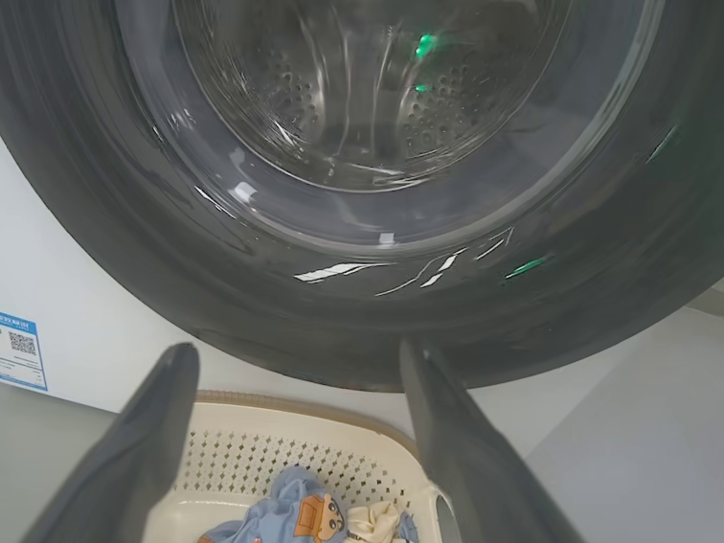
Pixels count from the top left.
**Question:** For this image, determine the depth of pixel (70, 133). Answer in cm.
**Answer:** Depth: 29.4 centimetres.

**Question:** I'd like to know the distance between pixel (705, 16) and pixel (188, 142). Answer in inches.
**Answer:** Somewhere around 12.2 inches.

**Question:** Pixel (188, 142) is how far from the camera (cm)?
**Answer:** 33.5 centimetres or so.

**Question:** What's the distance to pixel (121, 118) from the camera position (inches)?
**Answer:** 11.9 inches from the camera.

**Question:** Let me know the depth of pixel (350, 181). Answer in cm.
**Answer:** The depth is 37.3 centimetres.

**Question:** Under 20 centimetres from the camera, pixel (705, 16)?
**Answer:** no

